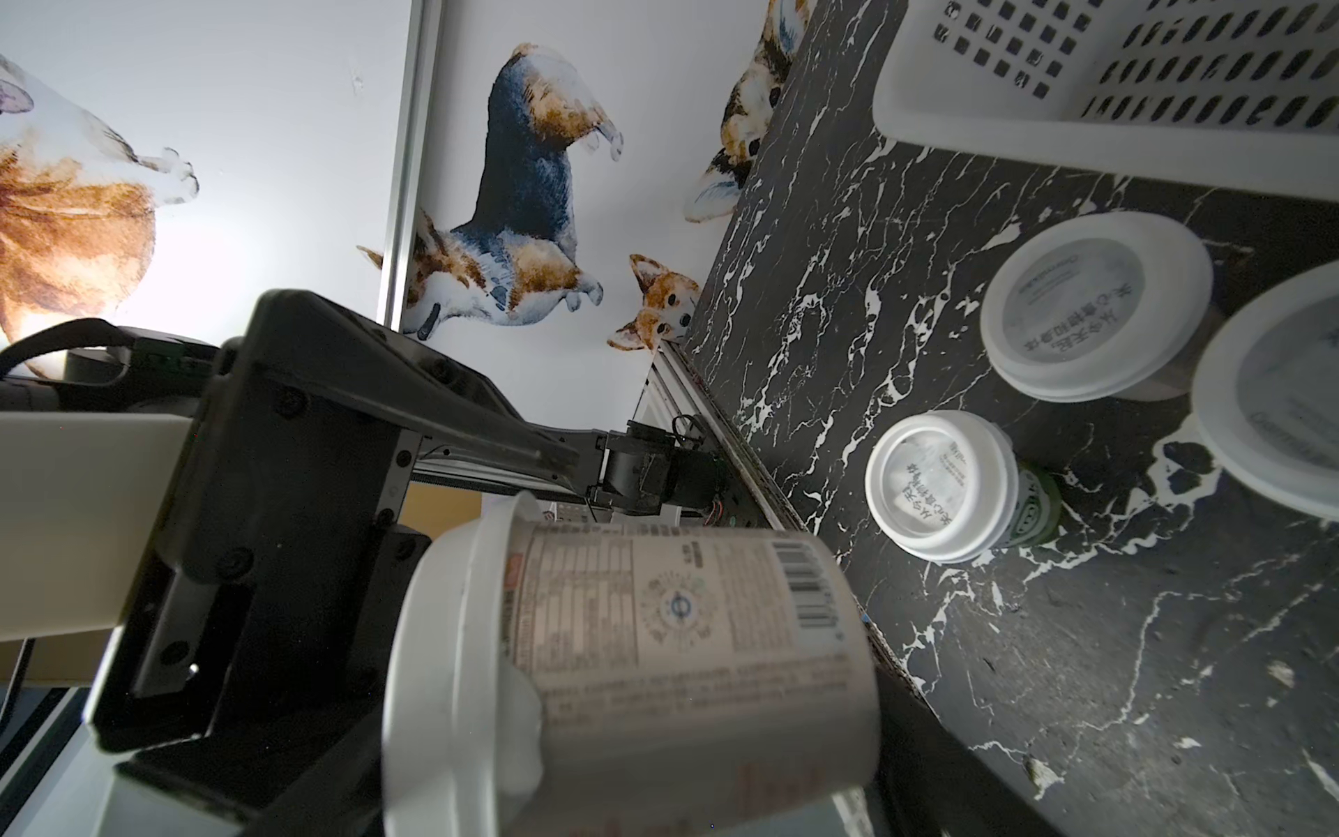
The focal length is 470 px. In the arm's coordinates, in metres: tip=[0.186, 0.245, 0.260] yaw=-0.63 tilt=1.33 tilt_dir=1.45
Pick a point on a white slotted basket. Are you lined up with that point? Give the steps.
White slotted basket: pixel (1192, 91)
Where the gripper would land if lowered vertically: (1210, 716)
Offset right in the image ≈ 0.107 m, ignoring height (the point only appears left of the landing spot because of the viewpoint)
Offset up in the image ≈ 0.240 m
Image right, in the arm's axes = (cos(yaw), sin(yaw)) = (cos(-0.63), sin(-0.63)) = (0.808, -0.589)
Image up, in the arm's axes = (-sin(yaw), cos(yaw)) = (0.589, 0.808)
Move = offset right · image right + offset up · image up = 0.107 · (0.808, -0.589) + 0.240 · (0.589, 0.808) = (0.228, 0.131) m
Target = tip + move = (0.186, 0.245) + (0.228, 0.131) = (0.414, 0.376) m
Length of the move = √(0.228² + 0.131²) = 0.263 m
Lined up (within 0.02 m)? 0.263 ≥ 0.02, so no
